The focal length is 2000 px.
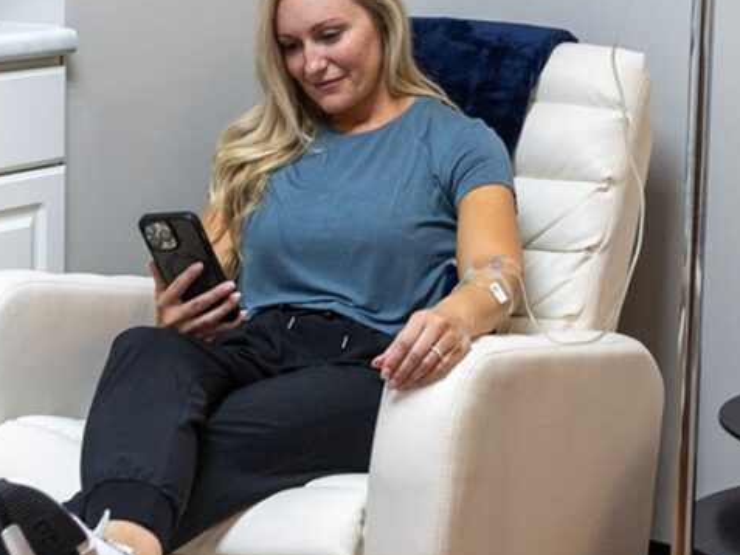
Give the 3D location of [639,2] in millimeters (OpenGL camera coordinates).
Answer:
(407, 416, -3040)

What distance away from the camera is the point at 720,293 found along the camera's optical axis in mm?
3023

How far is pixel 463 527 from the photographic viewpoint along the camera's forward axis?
2138 mm

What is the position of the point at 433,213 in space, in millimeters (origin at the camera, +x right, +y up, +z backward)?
(82, 83, -2582)

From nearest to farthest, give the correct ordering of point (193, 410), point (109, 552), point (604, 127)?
point (109, 552) → point (193, 410) → point (604, 127)

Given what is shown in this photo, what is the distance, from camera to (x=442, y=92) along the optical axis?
2774mm

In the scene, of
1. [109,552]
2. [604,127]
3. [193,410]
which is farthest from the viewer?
[604,127]

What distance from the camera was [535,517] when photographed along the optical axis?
7.55 feet

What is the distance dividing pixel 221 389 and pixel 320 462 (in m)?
0.16

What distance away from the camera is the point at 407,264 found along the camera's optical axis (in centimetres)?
255

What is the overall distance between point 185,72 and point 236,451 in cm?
100

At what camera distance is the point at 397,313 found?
2.55 meters

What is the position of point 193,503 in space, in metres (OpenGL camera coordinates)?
(-0.20, -0.25, -2.24)

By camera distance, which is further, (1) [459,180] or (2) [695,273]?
(1) [459,180]

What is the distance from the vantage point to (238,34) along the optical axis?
3240 mm

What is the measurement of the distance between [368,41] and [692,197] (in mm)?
703

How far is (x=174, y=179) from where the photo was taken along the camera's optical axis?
3153mm

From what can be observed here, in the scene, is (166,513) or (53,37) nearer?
(166,513)

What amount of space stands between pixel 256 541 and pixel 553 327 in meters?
0.60

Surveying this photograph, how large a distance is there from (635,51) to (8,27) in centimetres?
91

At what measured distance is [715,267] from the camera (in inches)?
119

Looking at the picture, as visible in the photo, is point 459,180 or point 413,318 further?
point 459,180

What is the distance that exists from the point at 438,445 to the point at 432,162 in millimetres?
591
